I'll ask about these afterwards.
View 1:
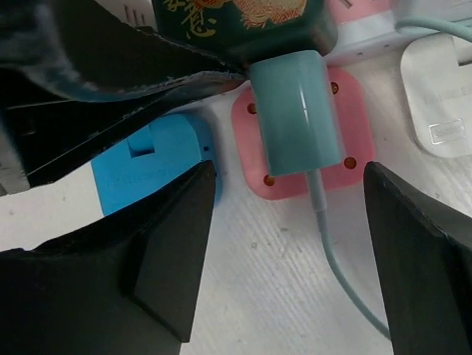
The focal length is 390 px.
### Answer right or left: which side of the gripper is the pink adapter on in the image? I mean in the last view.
Right

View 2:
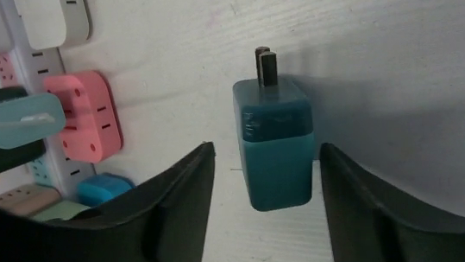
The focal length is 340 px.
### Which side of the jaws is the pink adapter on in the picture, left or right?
Left

